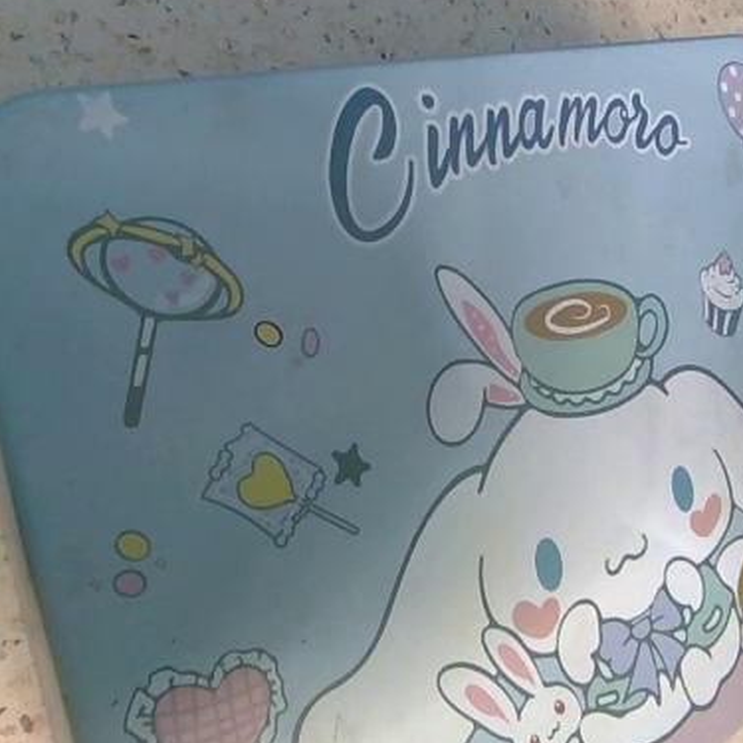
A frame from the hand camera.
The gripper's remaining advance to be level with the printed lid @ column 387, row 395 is 0.9 inches.
